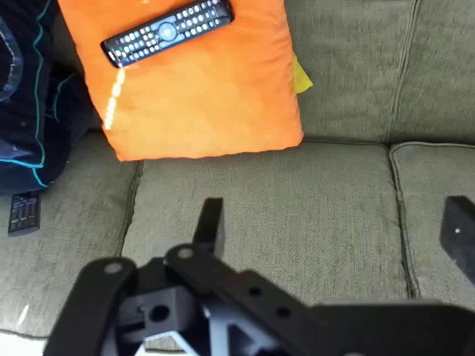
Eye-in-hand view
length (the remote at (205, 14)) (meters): 0.210
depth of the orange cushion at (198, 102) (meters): 0.696
